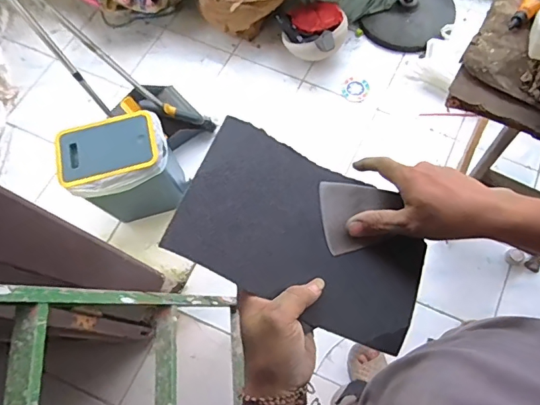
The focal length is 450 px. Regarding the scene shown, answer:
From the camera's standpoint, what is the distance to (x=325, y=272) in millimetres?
399

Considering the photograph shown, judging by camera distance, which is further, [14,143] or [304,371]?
[14,143]

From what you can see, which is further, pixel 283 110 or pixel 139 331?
pixel 283 110

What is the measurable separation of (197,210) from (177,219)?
1.7 centimetres

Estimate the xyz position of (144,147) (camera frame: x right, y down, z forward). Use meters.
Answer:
(-0.317, -0.145, 1.227)

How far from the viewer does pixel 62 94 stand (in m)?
1.720

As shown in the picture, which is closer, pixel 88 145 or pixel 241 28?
pixel 88 145

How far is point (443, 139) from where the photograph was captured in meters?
1.483

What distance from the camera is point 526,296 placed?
1.184 meters

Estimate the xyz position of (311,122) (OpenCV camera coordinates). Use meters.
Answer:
(0.162, -0.299, 1.660)

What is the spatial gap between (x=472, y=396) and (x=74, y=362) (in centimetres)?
121.9

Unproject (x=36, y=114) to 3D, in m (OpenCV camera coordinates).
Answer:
(-0.817, -0.319, 1.732)

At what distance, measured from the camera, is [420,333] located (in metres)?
1.268

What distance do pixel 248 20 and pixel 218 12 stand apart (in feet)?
0.357

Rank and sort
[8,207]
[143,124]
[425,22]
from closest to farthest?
1. [8,207]
2. [143,124]
3. [425,22]

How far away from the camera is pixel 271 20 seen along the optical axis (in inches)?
63.44

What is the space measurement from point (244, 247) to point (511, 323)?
0.249m

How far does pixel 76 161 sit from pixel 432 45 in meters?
1.245

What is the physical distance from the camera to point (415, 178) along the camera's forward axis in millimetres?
394

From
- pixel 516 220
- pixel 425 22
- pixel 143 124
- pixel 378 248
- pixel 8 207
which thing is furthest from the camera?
pixel 425 22

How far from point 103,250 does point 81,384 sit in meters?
0.591

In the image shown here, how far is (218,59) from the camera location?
1.708 m

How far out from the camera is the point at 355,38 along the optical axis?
163.2 centimetres
